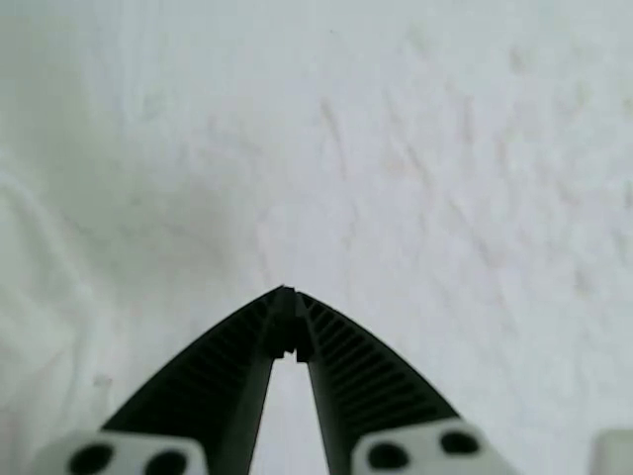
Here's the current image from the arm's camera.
How far off is the surface at 146,118 from the surface at 428,79 in metres? Roughly is fine.
Answer: 0.10
Are the camera and the surface at 428,79 separated by more than 0.067 m? (Y/N)
Answer: Y
how far apart the surface at 112,275 and the surface at 520,163
Measure in metres. Roughly is fine.
Answer: 0.16
Find the depth of the surface at 106,250. Measure in metres. Roughly is fine.
Answer: 0.17
What's the camera depth reading for the surface at 624,118 in metres? Roughly is fine.
Answer: 0.16
What's the camera's distance to the surface at 520,163 in metres? Roughly is fine.
Answer: 0.16
